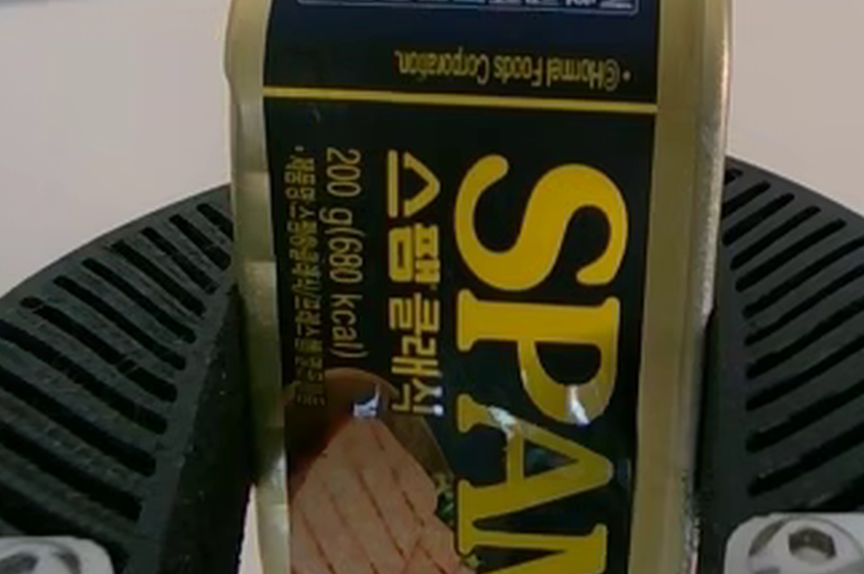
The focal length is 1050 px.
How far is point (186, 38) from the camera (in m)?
0.38
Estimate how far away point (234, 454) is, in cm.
10.2
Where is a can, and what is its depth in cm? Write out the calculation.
Position in the image: (476, 140)
Endpoints: (245, 313), (703, 323)
Span in the image = sqrt((703 - 245)^2 + (323 - 313)^2) = 458 px
True span ≈ 4.5 cm
Distance from the camera = focal length * true span / span in the image = 1050 * 4.5 / 458 = 10.3 cm
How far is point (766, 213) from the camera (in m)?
0.11
